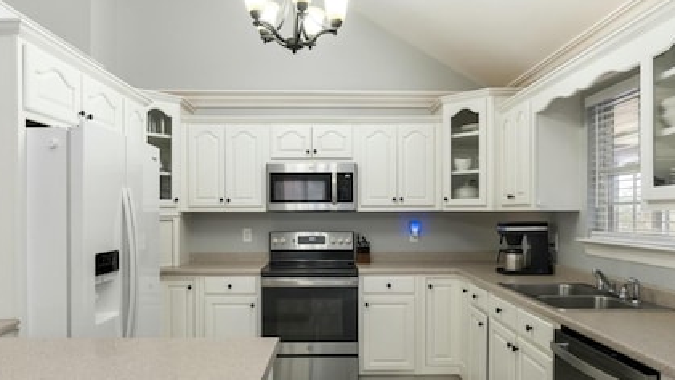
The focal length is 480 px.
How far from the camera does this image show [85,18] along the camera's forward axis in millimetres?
3688

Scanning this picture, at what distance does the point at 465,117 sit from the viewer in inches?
148

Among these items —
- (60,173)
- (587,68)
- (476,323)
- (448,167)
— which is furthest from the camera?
(448,167)

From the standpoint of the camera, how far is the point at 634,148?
264 cm

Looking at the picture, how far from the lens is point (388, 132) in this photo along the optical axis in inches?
154

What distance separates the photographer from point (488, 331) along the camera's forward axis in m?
2.91

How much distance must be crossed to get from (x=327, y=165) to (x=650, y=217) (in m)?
2.19

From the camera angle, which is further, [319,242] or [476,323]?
[319,242]

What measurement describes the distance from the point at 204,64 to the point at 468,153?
2.35m

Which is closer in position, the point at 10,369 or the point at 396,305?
the point at 10,369

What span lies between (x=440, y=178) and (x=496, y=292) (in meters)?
1.29

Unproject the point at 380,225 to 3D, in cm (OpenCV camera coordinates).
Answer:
(38, 32, 416)

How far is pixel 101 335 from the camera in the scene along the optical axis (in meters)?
1.95

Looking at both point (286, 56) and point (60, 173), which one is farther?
point (286, 56)

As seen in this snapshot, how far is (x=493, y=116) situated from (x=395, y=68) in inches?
40.7

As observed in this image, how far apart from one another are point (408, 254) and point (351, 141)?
1.10 metres

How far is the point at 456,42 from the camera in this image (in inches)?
148

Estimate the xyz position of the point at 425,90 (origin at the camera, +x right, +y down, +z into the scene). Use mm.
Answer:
(765, -853, 4196)

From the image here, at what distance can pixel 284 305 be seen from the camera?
11.6 ft

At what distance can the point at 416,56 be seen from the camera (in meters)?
4.22

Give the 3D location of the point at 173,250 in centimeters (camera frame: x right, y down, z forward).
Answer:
(-129, 49, 371)

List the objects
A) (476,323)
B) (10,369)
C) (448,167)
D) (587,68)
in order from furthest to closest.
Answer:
(448,167), (476,323), (587,68), (10,369)

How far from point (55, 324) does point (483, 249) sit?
332cm
